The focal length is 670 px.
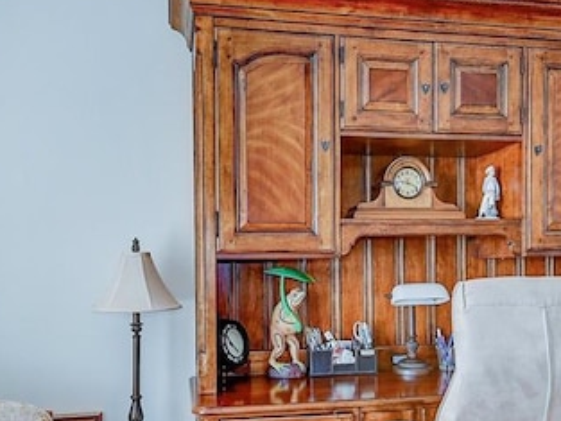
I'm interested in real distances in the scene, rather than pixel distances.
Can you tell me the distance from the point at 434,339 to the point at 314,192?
3.09 feet

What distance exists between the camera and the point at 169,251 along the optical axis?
9.45ft

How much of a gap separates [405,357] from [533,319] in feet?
3.38

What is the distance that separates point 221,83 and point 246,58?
0.44 feet

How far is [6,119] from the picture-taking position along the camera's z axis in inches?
111

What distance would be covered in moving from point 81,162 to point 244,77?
826mm

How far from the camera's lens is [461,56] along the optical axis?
2.66 m

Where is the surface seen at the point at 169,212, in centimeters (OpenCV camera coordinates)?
(-47, 1, 290)

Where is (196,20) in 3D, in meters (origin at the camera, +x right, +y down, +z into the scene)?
(-0.30, -0.68, 2.51)

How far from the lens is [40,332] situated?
109 inches

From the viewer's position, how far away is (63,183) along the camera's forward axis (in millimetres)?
2839

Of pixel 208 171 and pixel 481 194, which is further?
pixel 481 194

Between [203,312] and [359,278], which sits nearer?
[203,312]

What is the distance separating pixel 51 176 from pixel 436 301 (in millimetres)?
1655

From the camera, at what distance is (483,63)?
2681 mm

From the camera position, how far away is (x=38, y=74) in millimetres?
2855

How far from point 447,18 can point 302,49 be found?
58 centimetres

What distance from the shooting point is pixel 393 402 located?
7.60 feet

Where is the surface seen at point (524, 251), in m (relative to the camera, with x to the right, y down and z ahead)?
(0.99, 0.17, 2.68)

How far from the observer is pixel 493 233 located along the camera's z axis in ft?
8.79
